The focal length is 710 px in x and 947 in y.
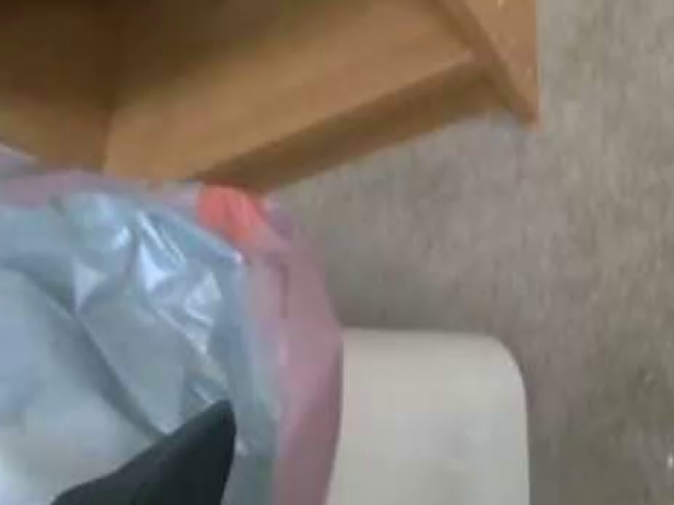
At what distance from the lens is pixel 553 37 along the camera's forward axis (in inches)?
20.35

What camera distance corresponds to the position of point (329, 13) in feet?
1.883

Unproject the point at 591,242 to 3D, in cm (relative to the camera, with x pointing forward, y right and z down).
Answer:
(45.1, 16.9, -0.6)

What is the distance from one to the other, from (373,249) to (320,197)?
7.5 centimetres

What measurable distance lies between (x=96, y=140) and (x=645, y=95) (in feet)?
1.599

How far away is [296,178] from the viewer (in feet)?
2.073

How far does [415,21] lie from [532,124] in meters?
0.100

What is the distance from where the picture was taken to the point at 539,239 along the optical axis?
474 mm

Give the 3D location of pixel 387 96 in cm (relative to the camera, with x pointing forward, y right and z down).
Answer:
(52.0, 3.9, -8.3)

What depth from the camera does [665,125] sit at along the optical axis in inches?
17.37

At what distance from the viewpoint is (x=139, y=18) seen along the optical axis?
2.381 feet

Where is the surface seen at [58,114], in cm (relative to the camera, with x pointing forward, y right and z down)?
(67.6, -23.6, -8.8)

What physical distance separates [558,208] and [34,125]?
0.444 meters

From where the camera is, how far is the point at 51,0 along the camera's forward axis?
0.691 metres

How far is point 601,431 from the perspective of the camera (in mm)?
416

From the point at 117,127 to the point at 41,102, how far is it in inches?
2.47

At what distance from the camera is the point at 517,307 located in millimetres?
472
